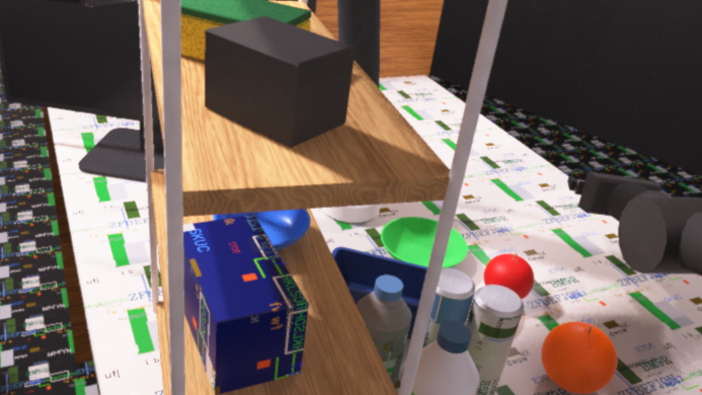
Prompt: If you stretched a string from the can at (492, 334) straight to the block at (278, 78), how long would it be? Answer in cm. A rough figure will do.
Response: Approximately 44 centimeters.

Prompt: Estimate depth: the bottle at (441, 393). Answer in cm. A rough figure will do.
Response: About 60 centimeters from the camera.

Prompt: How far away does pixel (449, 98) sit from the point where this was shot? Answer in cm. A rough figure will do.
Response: About 156 centimeters from the camera.

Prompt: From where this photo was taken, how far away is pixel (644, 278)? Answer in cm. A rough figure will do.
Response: Somewhere near 101 centimeters.

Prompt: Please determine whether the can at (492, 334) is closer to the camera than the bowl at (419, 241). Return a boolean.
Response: true

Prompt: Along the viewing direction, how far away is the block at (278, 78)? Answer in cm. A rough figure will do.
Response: 37 centimeters, roughly.

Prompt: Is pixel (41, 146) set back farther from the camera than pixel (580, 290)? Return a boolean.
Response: true

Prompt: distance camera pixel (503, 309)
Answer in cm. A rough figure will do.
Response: 69 centimeters, roughly.

